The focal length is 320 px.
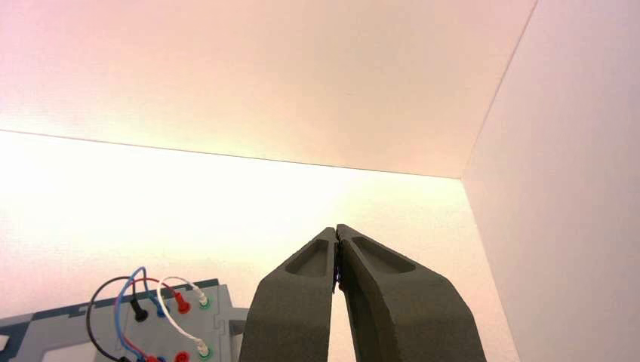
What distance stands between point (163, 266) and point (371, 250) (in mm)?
392

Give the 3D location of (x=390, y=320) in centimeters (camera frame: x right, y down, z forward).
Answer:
(1.7, 3.1, 7.1)

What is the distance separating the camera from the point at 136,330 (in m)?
0.342

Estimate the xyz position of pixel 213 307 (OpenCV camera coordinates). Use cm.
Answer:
(-11.6, 14.2, 36.5)

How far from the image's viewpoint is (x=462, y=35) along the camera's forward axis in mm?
490

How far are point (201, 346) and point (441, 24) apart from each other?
0.535 meters

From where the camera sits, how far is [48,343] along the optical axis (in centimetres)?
32.8

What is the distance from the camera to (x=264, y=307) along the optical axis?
0.072m

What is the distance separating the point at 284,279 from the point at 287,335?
17mm

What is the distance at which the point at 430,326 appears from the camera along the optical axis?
70 millimetres

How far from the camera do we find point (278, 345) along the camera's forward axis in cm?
6.9

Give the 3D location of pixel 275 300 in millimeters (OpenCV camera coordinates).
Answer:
(-9, 27, 74)

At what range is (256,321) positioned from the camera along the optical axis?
70mm

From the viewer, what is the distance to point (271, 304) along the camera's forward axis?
2.87 inches

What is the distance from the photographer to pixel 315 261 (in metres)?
0.098
